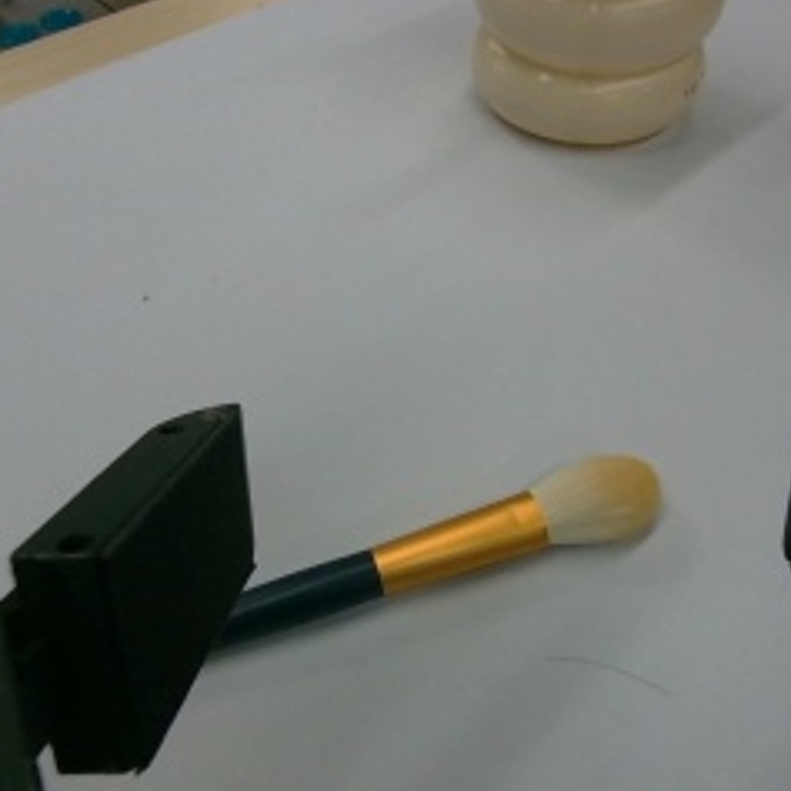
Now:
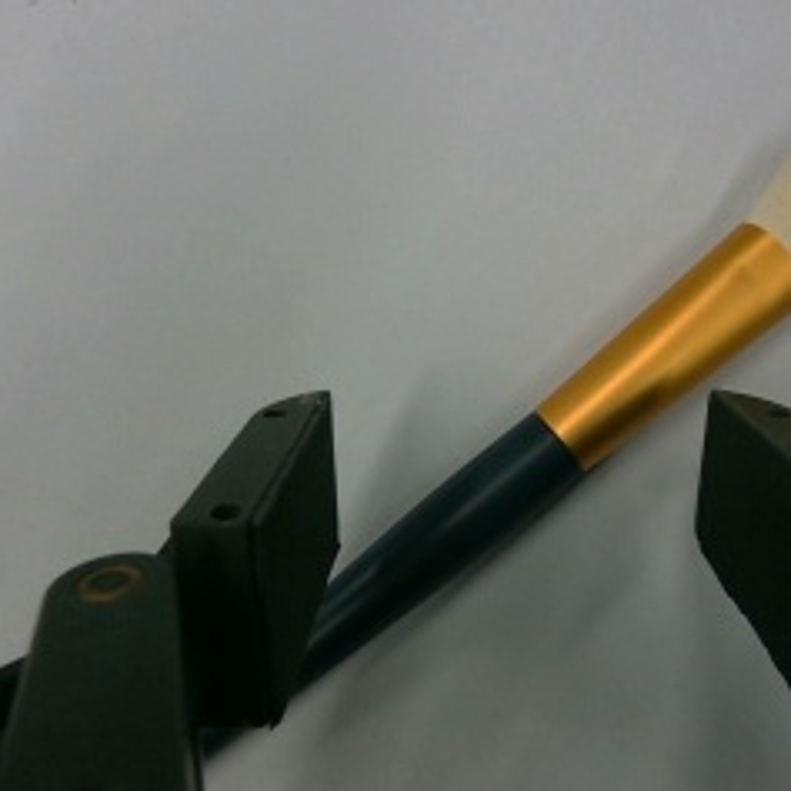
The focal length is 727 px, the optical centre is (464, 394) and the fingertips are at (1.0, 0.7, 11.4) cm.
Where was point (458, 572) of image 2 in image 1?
[272, 632]
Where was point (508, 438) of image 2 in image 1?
[345, 559]
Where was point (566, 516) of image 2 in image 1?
[364, 624]
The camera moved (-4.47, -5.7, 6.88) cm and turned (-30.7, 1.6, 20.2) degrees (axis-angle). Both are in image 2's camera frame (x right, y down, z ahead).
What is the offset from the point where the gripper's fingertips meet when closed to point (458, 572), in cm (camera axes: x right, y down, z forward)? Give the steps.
Match in image 1: (272, 632)
Lens distortion: small
Corrected for the turn = (272, 632) rotated by (30.7, -1.6, -20.2) degrees = (283, 294)
Disparity in y = 294 - 572 = -278 px
Pixels from centre = 294 - 394 = -100 px
Depth = (focal length * move down - pixels from centre * move ahead) / disparity = (727 * (-5.7) - (-100) * 6.88) / (-278) = (-4143.9 - (-688)) / (-278) = -3455.9 / (-278) = 12.4 cm
Right of the camera = (x - centre x) * depth / focal length = (458 - 464) * 12.4 / 727 = -0.1 cm
Down from the camera = (y - centre y) * depth / focal length = (572 - 394) * 12.4 / 727 = 3.0 cm
Offset = (right, down, depth) - fingertips = (-0.1, 3.0, 12.4) - (1.0, 0.7, 11.4) = (-1.1, 2.3, 1.0) cm
Between the fingers? no
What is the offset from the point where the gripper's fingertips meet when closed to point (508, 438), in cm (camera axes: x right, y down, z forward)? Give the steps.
Match in image 1: (345, 559)
Lens distortion: small
Corrected for the turn = (345, 559) rotated by (30.7, -1.6, -20.2) degrees = (318, 204)
Disparity in y = 204 - 438 = -234 px
Pixels from centre = 204 - 394 = -190 px
Depth = (focal length * move down - pixels from centre * move ahead) / disparity = (727 * (-5.7) - (-190) * 6.88) / (-234) = (-4143.9 - (-1307.2)) / (-234) = -2836.7 / (-234) = 12.1 cm
Right of the camera = (x - centre x) * depth / focal length = (508 - 464) * 12.1 / 727 = 0.7 cm
Down from the camera = (y - centre y) * depth / focal length = (438 - 394) * 12.1 / 727 = 0.7 cm
Offset = (right, down, depth) - fingertips = (0.7, 0.7, 12.1) - (1.0, 0.7, 11.4) = (-0.3, 0.0, 0.7) cm
Between the fingers? maybe
